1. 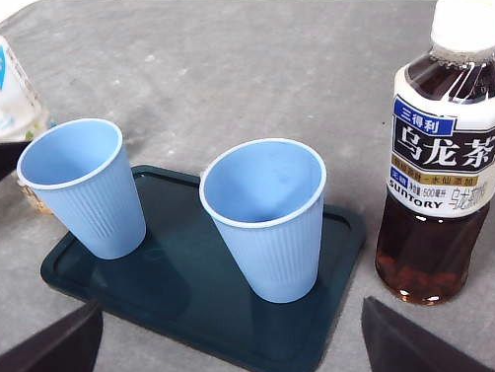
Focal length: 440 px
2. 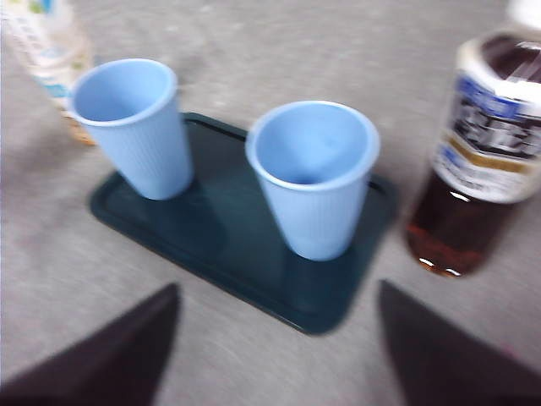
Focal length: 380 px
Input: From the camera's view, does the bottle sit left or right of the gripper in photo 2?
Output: Left
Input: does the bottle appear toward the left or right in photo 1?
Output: Right
